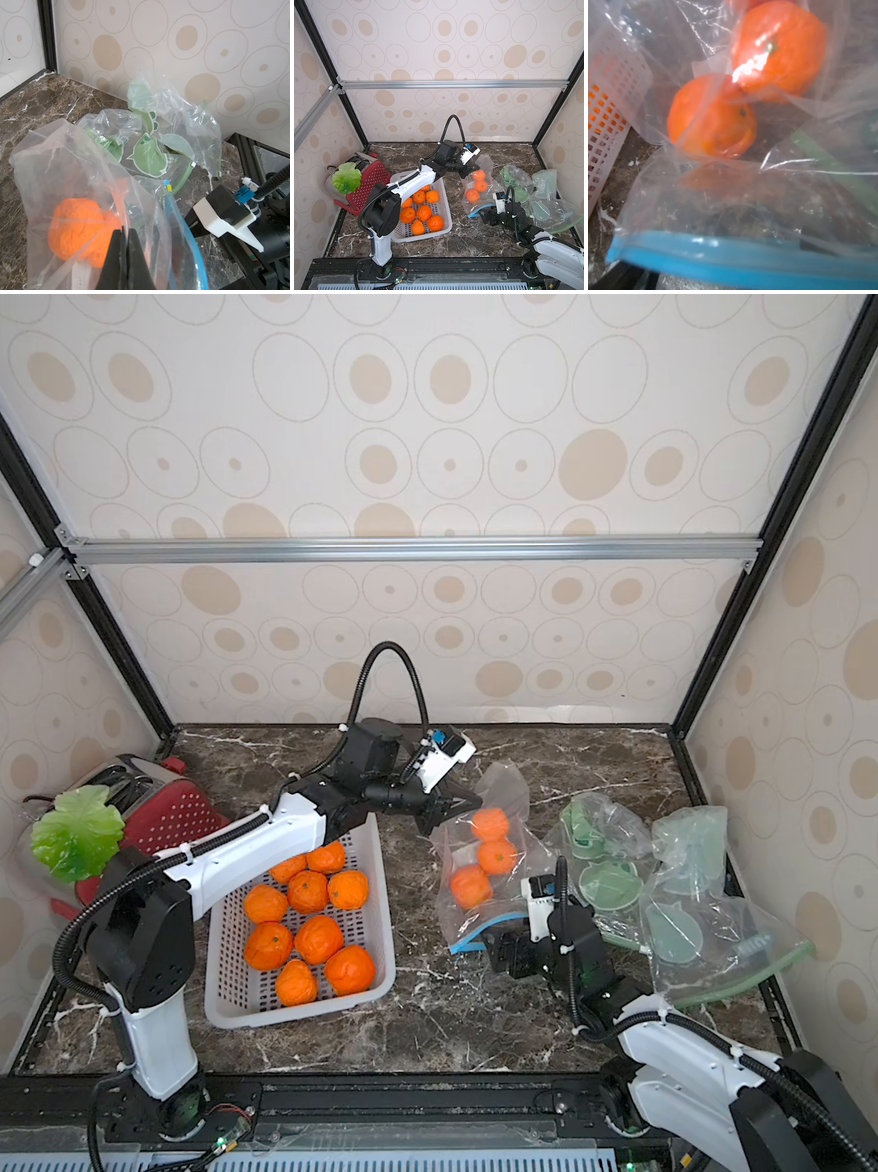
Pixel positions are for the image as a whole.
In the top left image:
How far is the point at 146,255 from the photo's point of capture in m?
0.08

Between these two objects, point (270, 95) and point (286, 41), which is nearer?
point (286, 41)

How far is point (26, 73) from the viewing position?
500mm

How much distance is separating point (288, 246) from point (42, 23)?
74.4cm

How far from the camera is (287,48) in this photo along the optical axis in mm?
459

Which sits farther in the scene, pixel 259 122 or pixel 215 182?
pixel 259 122

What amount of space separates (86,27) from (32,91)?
25.6cm

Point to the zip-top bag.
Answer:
(70, 155)

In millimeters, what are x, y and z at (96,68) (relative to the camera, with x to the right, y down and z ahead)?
(-178, -263, 576)

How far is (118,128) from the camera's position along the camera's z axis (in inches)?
15.47

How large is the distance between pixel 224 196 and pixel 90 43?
56.8 centimetres

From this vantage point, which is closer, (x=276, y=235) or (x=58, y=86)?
(x=276, y=235)

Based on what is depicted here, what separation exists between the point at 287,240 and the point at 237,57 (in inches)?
17.16

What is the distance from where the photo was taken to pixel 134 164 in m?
0.38

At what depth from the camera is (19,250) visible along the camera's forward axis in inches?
9.28

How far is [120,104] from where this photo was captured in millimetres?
541

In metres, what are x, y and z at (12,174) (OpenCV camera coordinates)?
(-0.270, 0.056, 0.299)

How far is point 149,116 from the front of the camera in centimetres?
40.3
